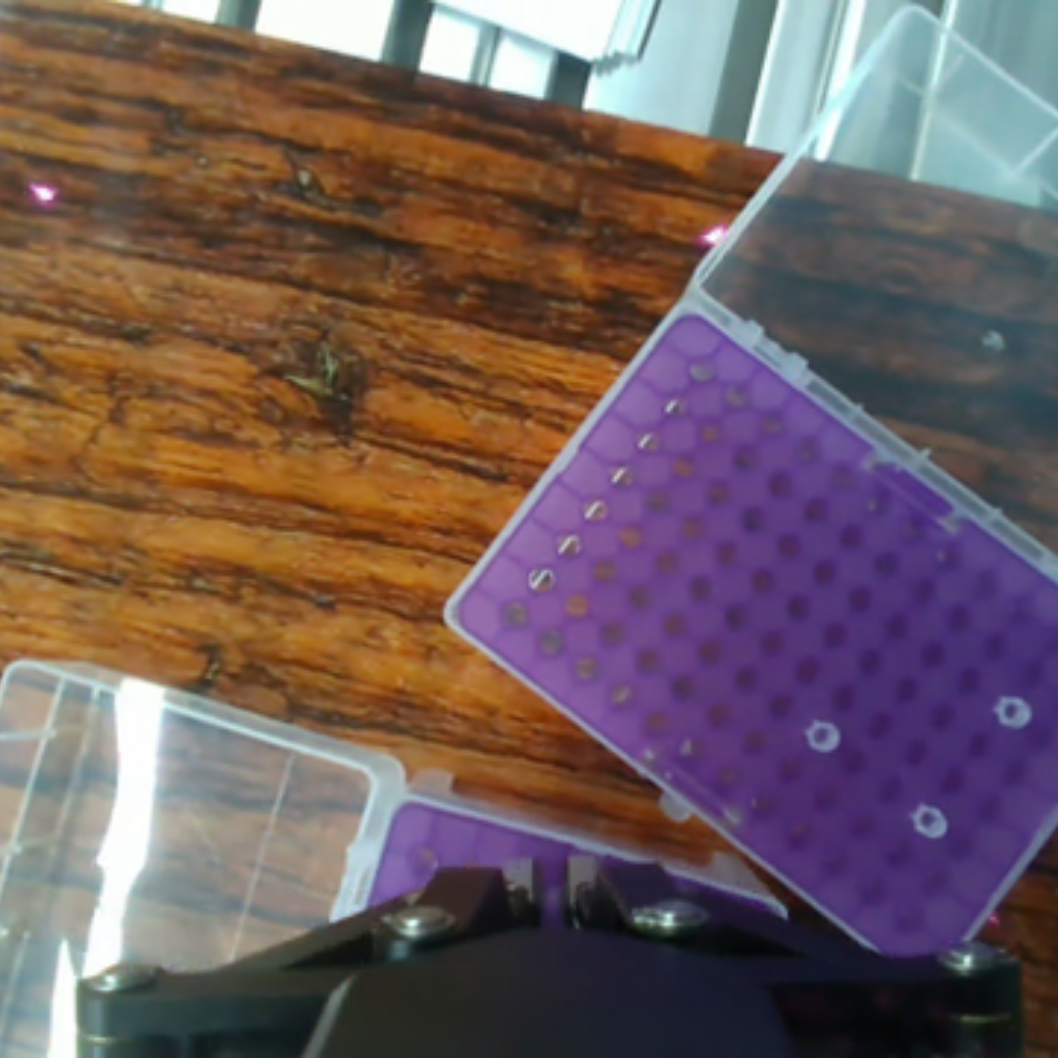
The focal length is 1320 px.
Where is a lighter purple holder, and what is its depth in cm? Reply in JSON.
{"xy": [836, 665], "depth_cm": 26.5}
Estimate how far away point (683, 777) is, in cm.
26.4
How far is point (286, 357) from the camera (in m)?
0.310
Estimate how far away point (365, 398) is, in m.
0.310
